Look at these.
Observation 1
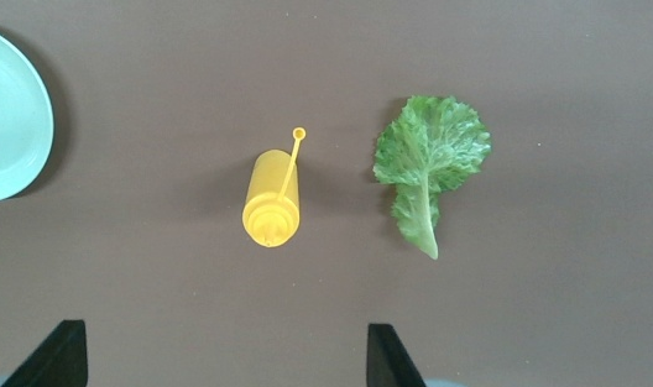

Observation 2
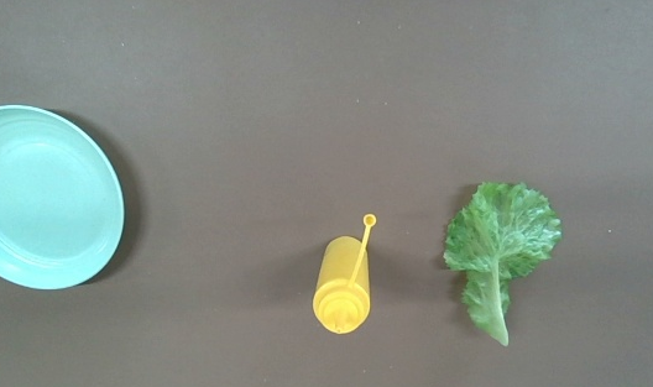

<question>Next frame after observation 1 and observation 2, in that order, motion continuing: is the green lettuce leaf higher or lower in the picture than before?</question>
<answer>lower</answer>
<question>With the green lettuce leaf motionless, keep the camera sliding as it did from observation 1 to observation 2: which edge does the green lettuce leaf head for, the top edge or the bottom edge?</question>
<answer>the bottom edge</answer>
